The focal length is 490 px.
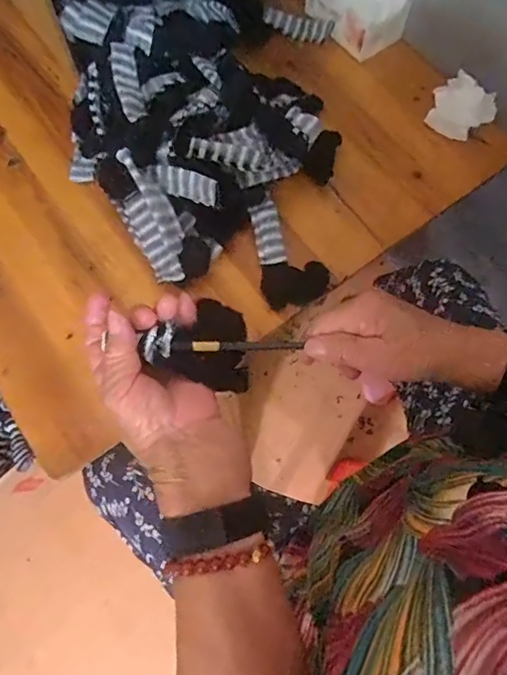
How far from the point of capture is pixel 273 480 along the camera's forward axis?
1.00 meters

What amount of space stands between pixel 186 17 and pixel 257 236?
31.8 centimetres

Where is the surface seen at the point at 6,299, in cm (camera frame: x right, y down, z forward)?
(-29.9, -4.6, 59.3)

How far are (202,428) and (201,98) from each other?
1.511 ft

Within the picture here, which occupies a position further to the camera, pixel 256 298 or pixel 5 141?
pixel 5 141

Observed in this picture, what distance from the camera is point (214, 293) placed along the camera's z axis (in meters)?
0.61

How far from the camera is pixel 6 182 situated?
65.0cm

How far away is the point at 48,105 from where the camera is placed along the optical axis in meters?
0.69

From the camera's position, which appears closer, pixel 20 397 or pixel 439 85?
pixel 20 397

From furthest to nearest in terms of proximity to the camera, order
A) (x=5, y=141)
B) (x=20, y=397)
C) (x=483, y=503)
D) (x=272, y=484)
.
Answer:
(x=272, y=484) > (x=5, y=141) > (x=20, y=397) > (x=483, y=503)

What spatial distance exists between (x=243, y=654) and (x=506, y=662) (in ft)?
0.47

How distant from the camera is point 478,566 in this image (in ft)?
0.78

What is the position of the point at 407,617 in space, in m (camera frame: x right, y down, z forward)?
(0.074, 0.135, 0.237)

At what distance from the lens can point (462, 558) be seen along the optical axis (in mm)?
251

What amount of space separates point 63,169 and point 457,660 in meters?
0.67

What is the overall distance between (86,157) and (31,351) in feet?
0.89

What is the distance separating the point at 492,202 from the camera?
2.471 ft

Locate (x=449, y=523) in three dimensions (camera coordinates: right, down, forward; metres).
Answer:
(0.114, 0.109, 0.286)

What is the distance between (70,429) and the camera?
55.2 cm

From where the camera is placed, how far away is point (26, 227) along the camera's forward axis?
631 millimetres

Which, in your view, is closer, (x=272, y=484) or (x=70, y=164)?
(x=70, y=164)

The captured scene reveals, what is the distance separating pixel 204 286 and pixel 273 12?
45.9cm

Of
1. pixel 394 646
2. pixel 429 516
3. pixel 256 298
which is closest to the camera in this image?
pixel 394 646
